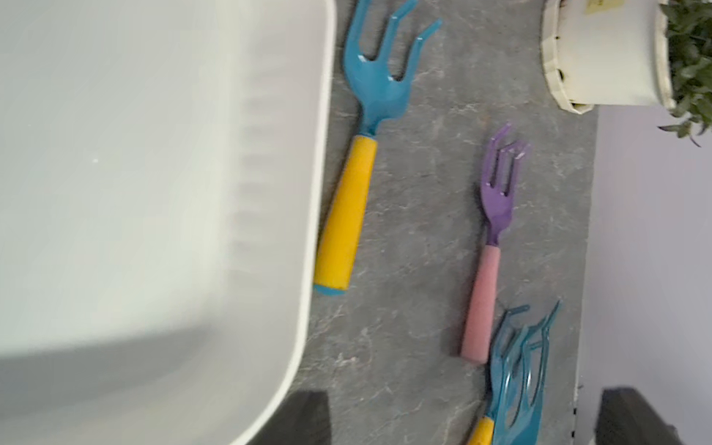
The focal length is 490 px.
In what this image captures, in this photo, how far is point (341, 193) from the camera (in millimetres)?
344

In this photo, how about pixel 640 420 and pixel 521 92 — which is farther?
pixel 521 92

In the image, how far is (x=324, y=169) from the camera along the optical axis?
35.1 centimetres

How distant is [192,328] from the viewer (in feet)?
0.991

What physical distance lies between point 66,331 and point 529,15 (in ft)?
1.604

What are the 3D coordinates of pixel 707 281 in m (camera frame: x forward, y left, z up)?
(0.607, -0.472, -0.079)

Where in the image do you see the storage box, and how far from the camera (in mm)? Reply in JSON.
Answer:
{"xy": [309, 83], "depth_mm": 262}

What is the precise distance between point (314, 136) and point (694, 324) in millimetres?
621

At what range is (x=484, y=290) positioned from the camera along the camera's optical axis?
46.7 cm

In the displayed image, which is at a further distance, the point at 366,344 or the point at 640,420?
the point at 366,344

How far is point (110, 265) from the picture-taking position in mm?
271

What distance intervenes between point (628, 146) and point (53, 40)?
0.685 meters

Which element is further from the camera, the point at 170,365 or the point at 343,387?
the point at 343,387

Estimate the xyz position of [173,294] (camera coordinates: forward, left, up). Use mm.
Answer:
(294, 91, -32)

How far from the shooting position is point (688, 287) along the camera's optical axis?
622 millimetres

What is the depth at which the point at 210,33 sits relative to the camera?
0.933ft

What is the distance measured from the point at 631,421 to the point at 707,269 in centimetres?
67.8

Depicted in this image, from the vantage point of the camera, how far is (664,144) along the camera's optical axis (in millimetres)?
635
